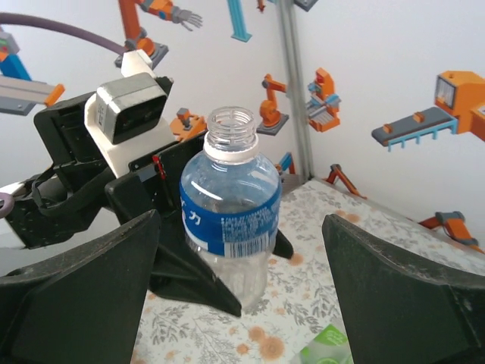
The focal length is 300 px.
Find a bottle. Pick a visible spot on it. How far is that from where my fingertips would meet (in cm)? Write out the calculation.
Where the fingertips would meet: at (240, 219), depth ≈ 14.9 cm
Bottle: at (229, 182), depth ≈ 16.9 cm
Forward = object depth - fingertip depth = 16.9 - 14.9 = 2.0 cm
Right of the fingertips ≈ -0.6 cm
Down from the fingertips ≈ -1.8 cm
Total distance = √(forward² + right² + down²) = √(2.0² + (-0.6)² + (-1.8)²) = 2.8 cm
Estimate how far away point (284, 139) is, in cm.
97.1
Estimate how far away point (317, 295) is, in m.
0.63
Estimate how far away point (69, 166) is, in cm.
27.3
